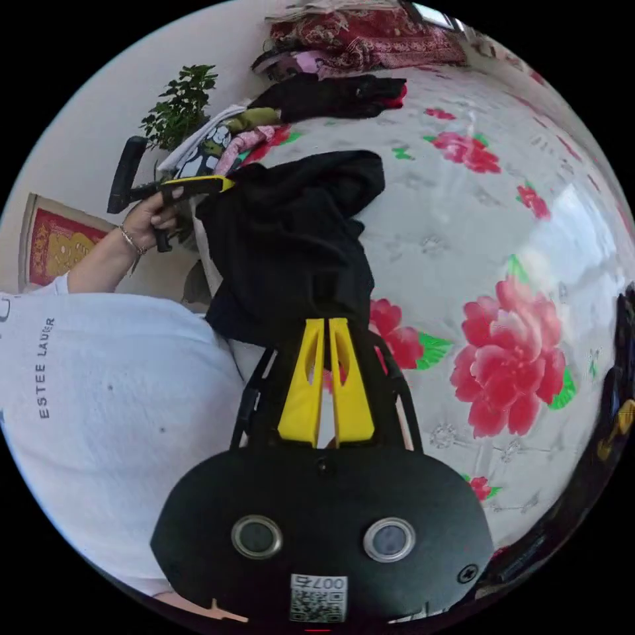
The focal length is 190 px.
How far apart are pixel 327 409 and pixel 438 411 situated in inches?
5.89

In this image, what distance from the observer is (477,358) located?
0.184m

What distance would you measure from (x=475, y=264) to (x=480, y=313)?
2.75 inches

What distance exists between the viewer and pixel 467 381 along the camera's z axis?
0.611 feet

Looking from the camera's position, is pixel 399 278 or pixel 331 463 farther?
pixel 399 278

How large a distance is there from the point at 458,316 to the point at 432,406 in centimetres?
11.8

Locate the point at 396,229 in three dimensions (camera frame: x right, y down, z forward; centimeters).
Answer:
(11.1, -14.0, 23.5)

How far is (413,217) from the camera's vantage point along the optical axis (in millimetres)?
228

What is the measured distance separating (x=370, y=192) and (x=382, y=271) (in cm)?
12.0

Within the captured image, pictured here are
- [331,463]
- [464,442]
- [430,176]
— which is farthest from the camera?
[430,176]

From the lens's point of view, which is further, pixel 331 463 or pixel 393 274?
pixel 393 274

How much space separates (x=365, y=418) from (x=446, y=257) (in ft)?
0.814

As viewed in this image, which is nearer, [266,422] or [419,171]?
[266,422]

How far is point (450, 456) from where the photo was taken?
0.178m

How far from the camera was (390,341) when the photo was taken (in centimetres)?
23.0

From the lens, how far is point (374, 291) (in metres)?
0.243

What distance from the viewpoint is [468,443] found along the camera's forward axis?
0.171 meters

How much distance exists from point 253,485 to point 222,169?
0.709 metres

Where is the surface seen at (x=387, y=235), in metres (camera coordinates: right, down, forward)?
(0.098, -0.131, 0.240)

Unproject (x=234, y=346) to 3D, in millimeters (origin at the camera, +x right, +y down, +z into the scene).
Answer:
(-160, 37, 331)

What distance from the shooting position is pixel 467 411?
0.180 meters

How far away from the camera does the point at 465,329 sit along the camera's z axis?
0.194 m

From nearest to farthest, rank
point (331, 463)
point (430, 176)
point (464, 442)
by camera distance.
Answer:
point (331, 463) → point (464, 442) → point (430, 176)
